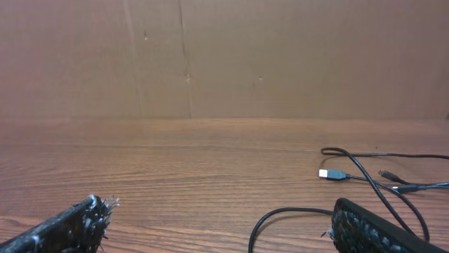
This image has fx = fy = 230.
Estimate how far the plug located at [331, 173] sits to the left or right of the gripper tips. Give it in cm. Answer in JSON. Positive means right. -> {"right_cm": 18.3}
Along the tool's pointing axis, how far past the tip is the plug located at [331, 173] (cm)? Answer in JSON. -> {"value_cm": 24.6}
